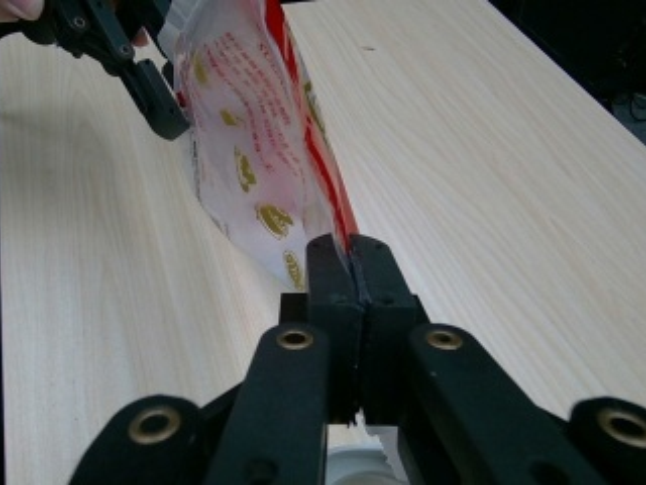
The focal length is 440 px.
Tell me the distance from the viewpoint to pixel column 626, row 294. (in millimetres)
The camera is 356 mm from pixel column 626, row 294.
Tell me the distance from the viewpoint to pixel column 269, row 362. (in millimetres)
The camera is 66 mm from pixel column 269, row 362.
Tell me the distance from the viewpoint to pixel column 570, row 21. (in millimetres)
The camera is 1360 mm from pixel column 570, row 21.
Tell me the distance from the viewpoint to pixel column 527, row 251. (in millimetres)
The camera is 366 mm from pixel column 527, row 251.
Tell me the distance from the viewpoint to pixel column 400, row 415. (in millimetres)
The camera is 81 mm from pixel column 400, row 415.
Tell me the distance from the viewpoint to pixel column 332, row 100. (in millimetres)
The camera is 442 mm from pixel column 332, row 100.
